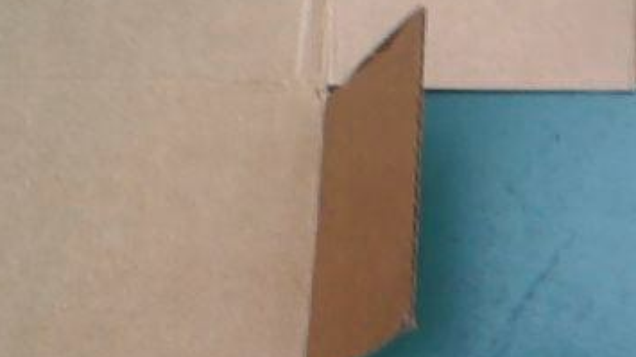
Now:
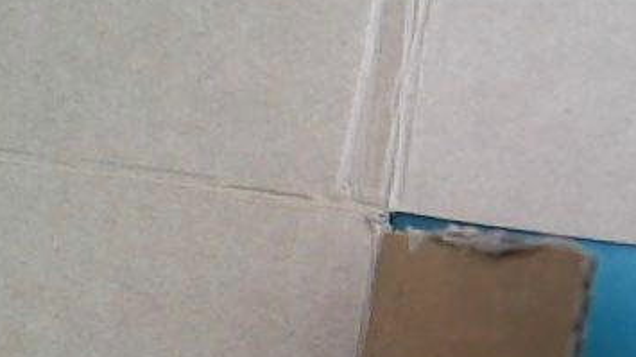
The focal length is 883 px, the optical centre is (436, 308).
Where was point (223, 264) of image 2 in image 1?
[232, 127]
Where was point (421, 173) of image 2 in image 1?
[344, 62]
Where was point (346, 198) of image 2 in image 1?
[302, 81]
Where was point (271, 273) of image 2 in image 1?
[261, 128]
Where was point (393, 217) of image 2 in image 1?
[330, 90]
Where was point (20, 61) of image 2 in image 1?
[94, 24]
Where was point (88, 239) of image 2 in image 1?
[146, 122]
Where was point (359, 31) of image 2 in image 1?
out of view
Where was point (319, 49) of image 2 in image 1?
[278, 0]
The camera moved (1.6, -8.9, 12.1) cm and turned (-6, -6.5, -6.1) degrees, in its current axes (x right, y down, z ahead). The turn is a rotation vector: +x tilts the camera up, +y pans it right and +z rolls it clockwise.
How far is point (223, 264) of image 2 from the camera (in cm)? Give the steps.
Match in image 1: (232, 127)
Lens distortion: small
Corrected for the turn = (232, 127) rotated by (6, 6.5, 6.1) degrees = (356, 17)
Disparity in y = 17 − 264 = -247 px
Pixels from centre = 17 − 308 = -291 px
Depth = (focal length × move down − pixels from centre × move ahead) ÷ disparity = (883 × (-8.9) − (-291) × 12.1) ÷ (-247) = (-7858.7 − (-3521.1)) ÷ (-247) = -4337.6 ÷ (-247) = 17.6 cm
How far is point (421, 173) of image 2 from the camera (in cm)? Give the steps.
Match in image 1: (344, 62)
Lens distortion: small
Corrected for the turn = (344, 62) rotated by (6, 6.5, 6.1) degrees = (475, -43)
Disparity in y = -43 − 173 = -216 px
Pixels from centre = -43 − 308 = -351 px
Depth = (focal length × move down − pixels from centre × move ahead) ÷ disparity = (883 × (-8.9) − (-351) × 12.1) ÷ (-216) = (-7858.7 − (-4247.1)) ÷ (-216) = -3611.6 ÷ (-216) = 16.7 cm
